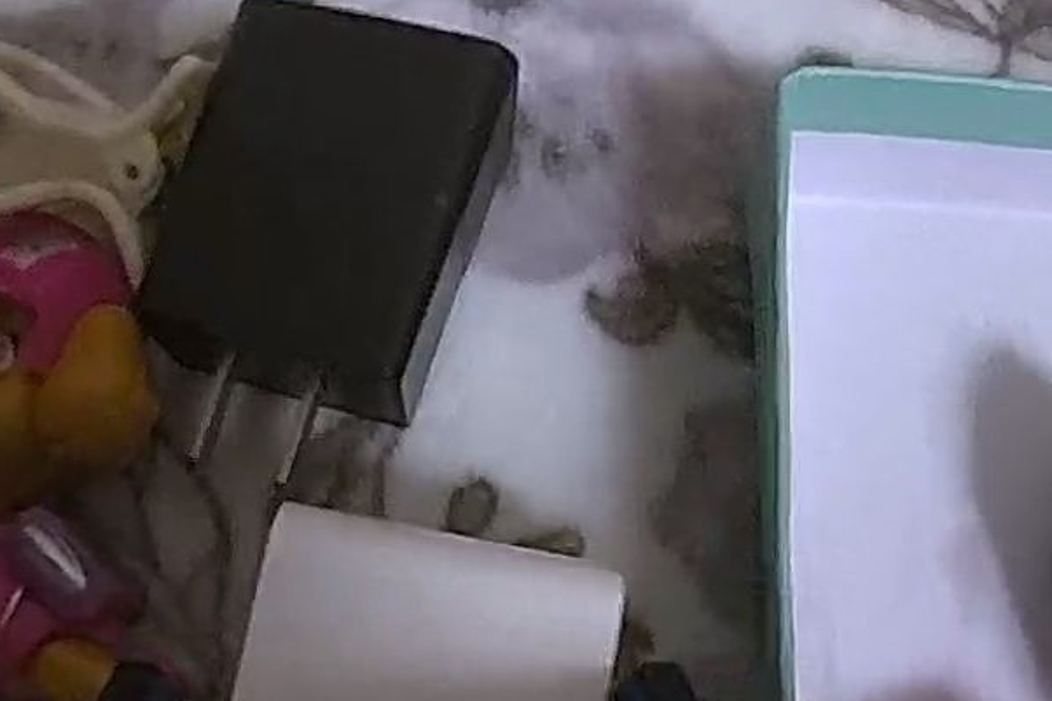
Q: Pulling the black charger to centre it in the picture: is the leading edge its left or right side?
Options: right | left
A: right
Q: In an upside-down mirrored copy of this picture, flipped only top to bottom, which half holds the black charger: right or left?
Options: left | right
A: left
